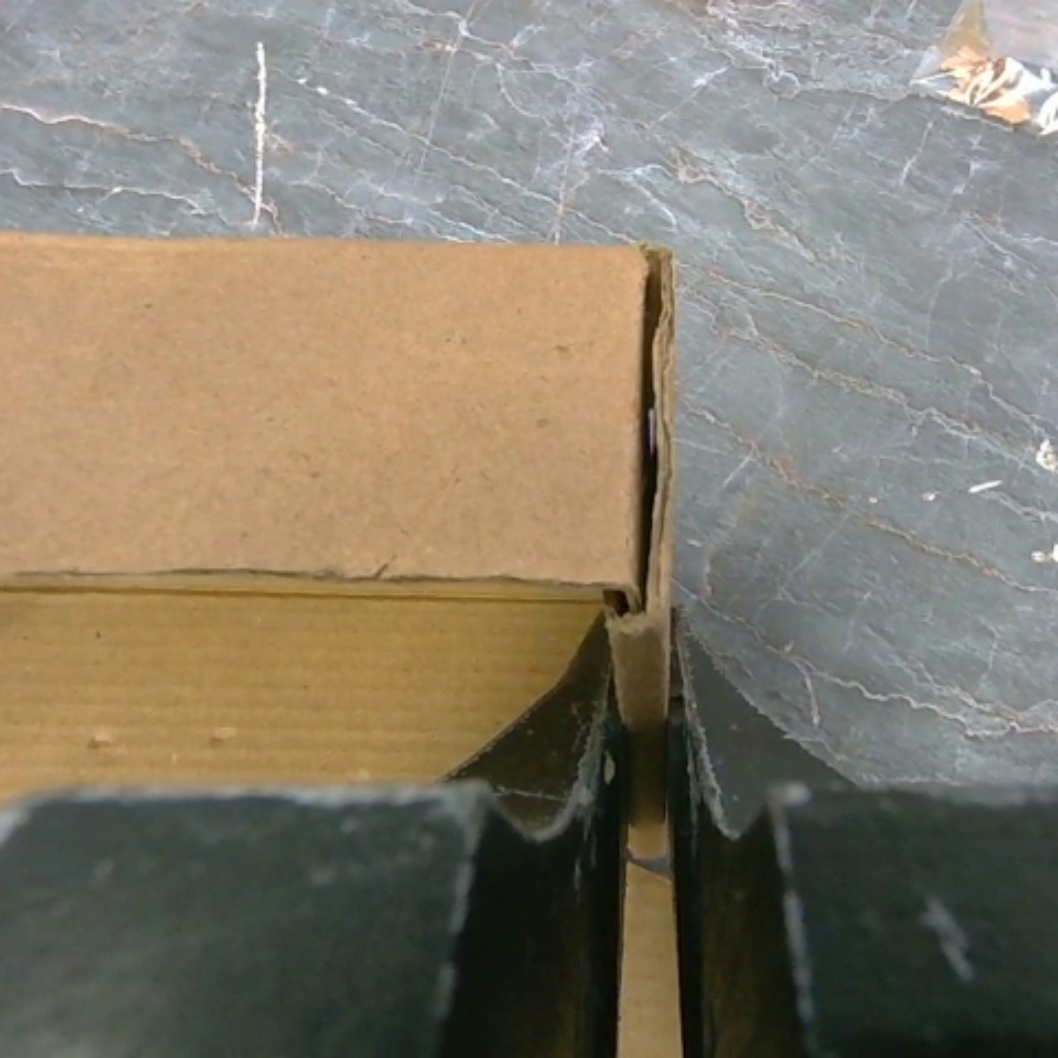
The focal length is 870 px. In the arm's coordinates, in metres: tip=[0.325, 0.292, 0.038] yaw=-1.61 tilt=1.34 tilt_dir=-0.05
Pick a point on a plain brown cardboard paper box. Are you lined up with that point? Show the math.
Plain brown cardboard paper box: at (305, 501)
Spot straight below the gripper: (644, 635)
Error right in the image ≈ -0.035 m
Error up in the image ≈ -0.011 m, ignoring height (the point only appears above the landing spot because of the viewpoint)
Image right, in the arm's axes = (cos(yaw), sin(yaw)) = (cos(-1.61), sin(-1.61)) = (-0.039, -0.999)
Image up, in the arm's axes = (-sin(yaw), cos(yaw)) = (0.999, -0.039)
Move = error right × image right + error up × image up = -0.035 × (-0.039, -0.999) + (-0.011) × (0.999, -0.039) = (-0.010, 0.035) m
Goal = tip + move = (0.325, 0.292) + (-0.010, 0.035) = (0.315, 0.327) m
Length of the move = √((-0.010)² + 0.035²) = 0.036 m
Lined up (within 0.02 m)? 0.036 ≥ 0.02, so no
